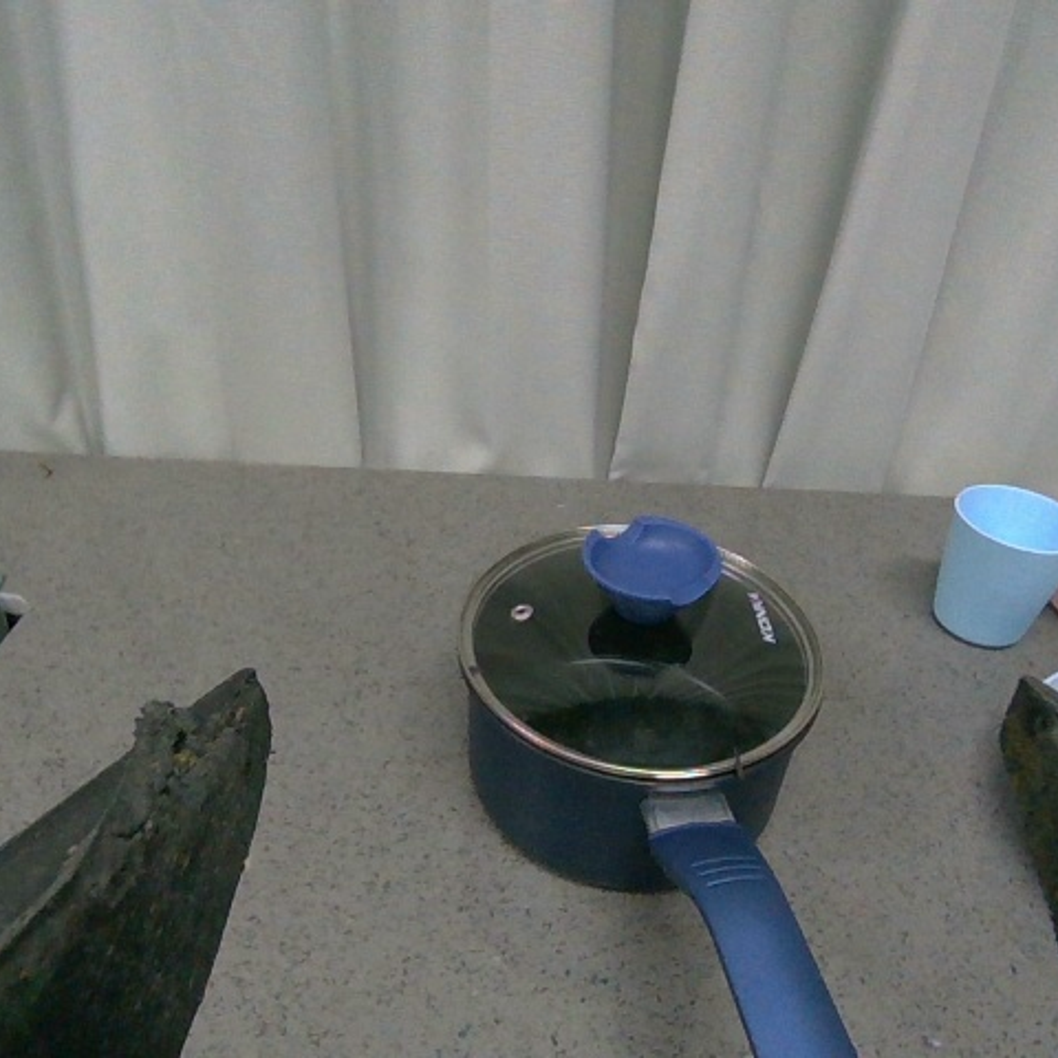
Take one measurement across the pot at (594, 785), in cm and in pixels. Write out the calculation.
Real span ≈ 13.2 cm
Opposite edges: (486, 809), (778, 783)
Apparent span = √((778 − 486)² + (809 − 783)²) = 293 px
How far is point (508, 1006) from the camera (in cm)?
34.7
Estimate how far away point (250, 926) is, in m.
0.366
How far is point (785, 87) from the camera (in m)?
0.558
